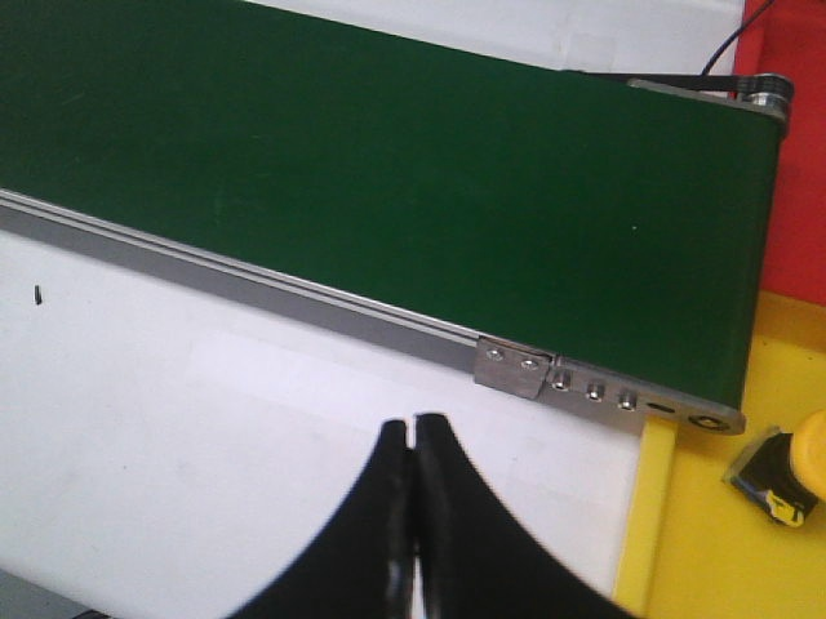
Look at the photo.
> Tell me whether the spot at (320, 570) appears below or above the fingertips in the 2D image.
below
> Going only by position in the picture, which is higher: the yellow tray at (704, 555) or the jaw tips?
the jaw tips
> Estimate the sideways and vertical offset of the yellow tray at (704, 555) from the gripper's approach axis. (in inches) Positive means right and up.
[5.3, -5.9]
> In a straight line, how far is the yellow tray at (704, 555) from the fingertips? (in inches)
9.7
